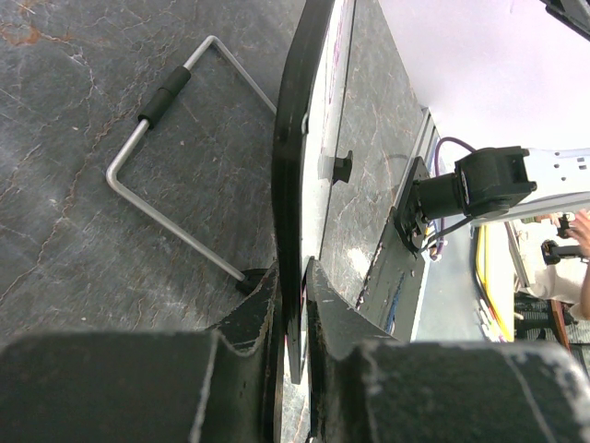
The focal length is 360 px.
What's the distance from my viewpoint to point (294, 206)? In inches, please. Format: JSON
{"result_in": 3.4}
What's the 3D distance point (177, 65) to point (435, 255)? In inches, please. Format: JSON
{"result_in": 18.6}
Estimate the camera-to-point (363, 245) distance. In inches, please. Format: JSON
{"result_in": 15.8}
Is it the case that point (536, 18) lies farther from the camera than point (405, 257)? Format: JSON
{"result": true}
